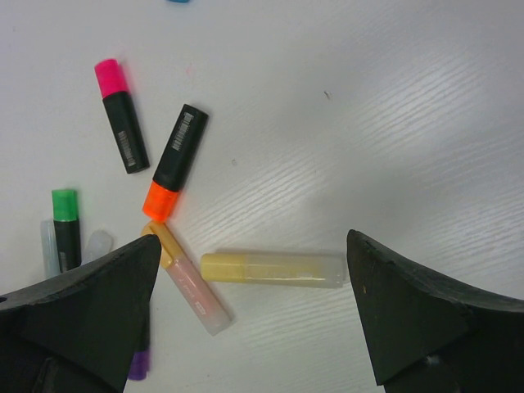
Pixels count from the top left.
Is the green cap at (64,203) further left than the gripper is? yes
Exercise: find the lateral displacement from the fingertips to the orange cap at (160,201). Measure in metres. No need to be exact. left by 0.09 m
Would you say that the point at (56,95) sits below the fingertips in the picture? no
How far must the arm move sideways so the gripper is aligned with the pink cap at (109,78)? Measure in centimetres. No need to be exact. left by 14 cm
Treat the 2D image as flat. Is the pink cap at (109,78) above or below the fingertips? above
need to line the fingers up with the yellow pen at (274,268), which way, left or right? right
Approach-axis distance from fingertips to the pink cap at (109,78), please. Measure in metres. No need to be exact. about 0.19 m
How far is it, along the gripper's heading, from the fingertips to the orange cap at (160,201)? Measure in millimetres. about 101 mm
